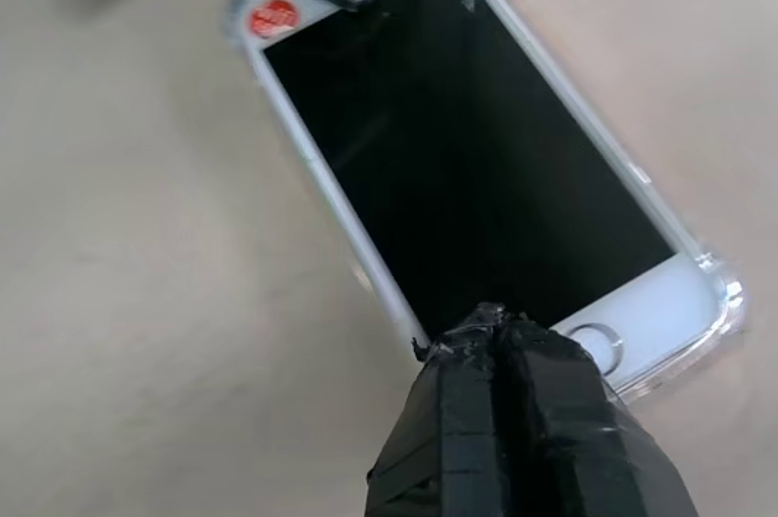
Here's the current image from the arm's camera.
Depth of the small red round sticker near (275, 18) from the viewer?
0.127 meters

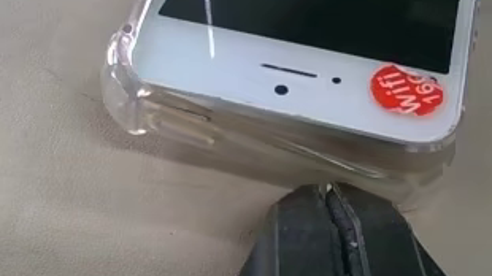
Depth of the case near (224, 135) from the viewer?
0.107 meters

